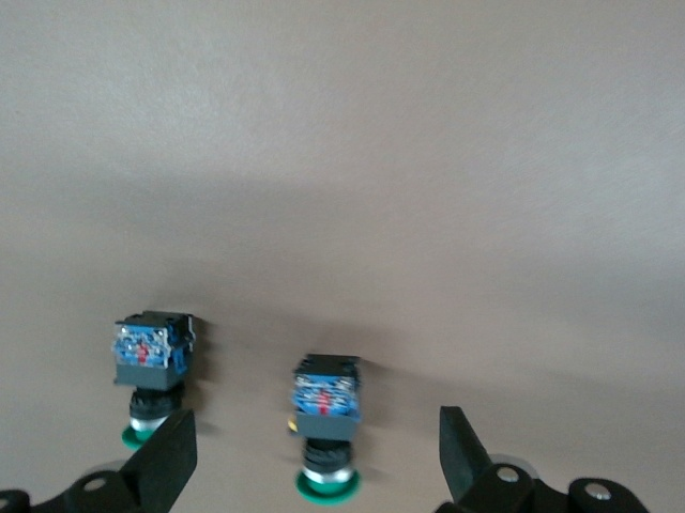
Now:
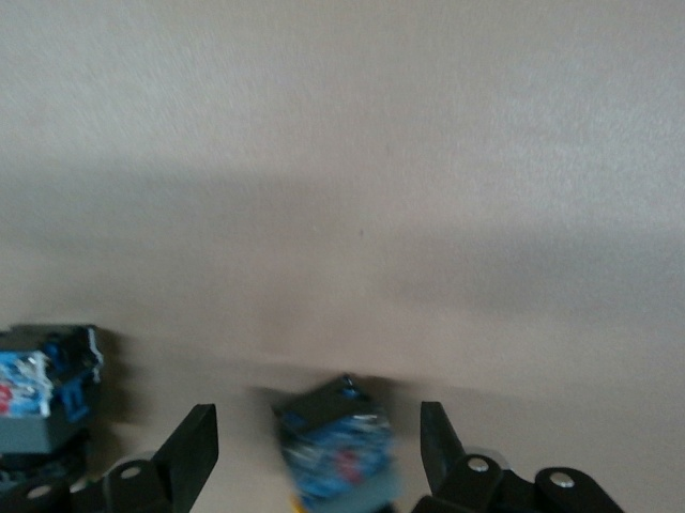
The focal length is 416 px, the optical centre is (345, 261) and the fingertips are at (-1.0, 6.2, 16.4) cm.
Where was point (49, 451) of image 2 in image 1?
[166, 389]
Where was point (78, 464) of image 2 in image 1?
[178, 402]
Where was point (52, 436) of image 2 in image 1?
[168, 380]
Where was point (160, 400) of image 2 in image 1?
[228, 366]
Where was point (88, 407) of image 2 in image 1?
[186, 366]
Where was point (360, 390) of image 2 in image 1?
[355, 367]
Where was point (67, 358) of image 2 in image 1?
[178, 334]
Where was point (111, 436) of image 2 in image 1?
[196, 388]
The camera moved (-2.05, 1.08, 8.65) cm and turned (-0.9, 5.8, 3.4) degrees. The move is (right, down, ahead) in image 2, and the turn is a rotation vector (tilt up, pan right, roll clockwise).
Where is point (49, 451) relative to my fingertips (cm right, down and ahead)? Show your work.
In image 1: (166, 389)
Lens distortion: small
With the camera's turn undone = (166, 389) rotated by (0.9, -5.8, -3.4) degrees = (123, 400)
Shift in x = 123 - 49 = 74 px
Pixels from centre = 123 - 345 = -222 px
Depth = (focal length × move right - pixels from centre × move ahead) / shift = (416 × (-2.05) - (-222) × 8.65) / 74 = (-852.8 - (-1920.3)) / 74 = 1067.5 / 74 = 14.4 cm
Right of the camera = (x - centre x) × depth / focal length = (49 - 345) × 14.4 / 416 = -10.2 cm
Down from the camera = (y - centre y) × depth / focal length = (451 - 261) × 14.4 / 416 = 6.6 cm
Offset = (right, down, depth) - fingertips = (-10.2, 6.6, 14.4) - (-1.0, 6.2, 16.4) = (-9.2, 0.4, -2.0) cm
Between the fingers? no
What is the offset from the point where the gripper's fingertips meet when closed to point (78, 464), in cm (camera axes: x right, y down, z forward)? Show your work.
In image 1: (178, 402)
Lens distortion: small
With the camera's turn undone = (178, 402) rotated by (0.9, -5.8, -3.4) degrees = (137, 412)
Shift in x = 137 - 78 = 59 px
Pixels from centre = 137 - 345 = -208 px
Depth = (focal length × move right - pixels from centre × move ahead) / shift = (416 × (-2.05) - (-208) × 8.65) / 59 = (-852.8 - (-1799.2)) / 59 = 946.4 / 59 = 16.0 cm
Right of the camera ≈ -10.4 cm
Down from the camera ≈ 8.0 cm
Offset = (right, down, depth) - fingertips = (-10.4, 8.0, 16.0) - (-1.0, 6.2, 16.4) = (-9.4, 1.8, -0.4) cm
Between the fingers? no
